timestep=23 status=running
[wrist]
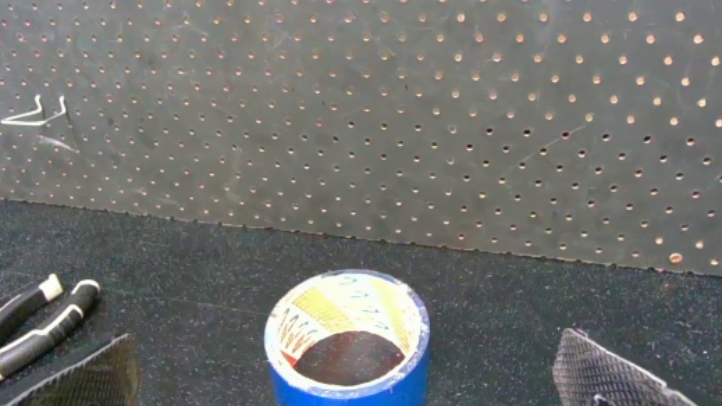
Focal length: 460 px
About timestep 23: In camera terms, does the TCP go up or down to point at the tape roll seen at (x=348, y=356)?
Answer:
Direction: down.
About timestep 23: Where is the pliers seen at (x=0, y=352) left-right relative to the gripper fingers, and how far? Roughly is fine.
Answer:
Just about 223 mm left.
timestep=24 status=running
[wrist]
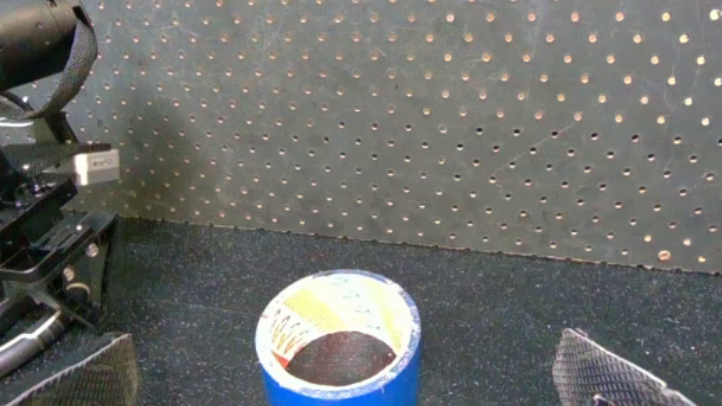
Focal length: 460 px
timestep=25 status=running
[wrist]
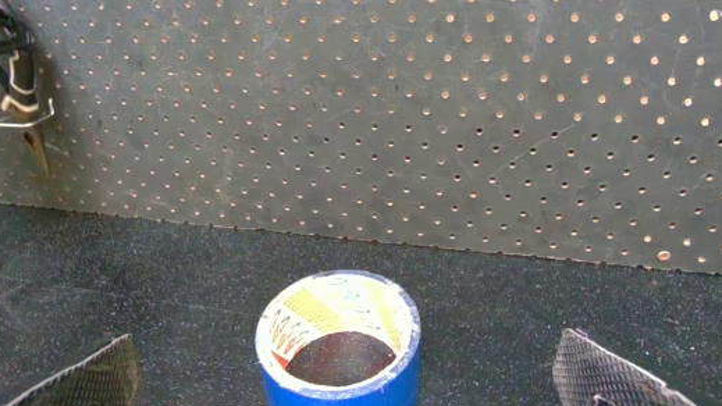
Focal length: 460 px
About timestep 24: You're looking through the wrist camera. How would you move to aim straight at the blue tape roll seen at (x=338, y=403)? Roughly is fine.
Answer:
I'd say 5 mm left and 109 mm down.
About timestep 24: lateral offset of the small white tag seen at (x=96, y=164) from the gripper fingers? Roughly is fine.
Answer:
About 188 mm left, I think.
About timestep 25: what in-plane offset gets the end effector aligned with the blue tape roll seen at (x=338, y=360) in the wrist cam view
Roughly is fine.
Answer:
Move the gripper 8 mm left and 152 mm down.
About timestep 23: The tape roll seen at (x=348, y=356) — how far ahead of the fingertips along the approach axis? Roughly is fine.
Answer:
Approx. 134 mm.
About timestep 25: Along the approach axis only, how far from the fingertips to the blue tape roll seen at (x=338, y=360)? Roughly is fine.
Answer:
About 131 mm.
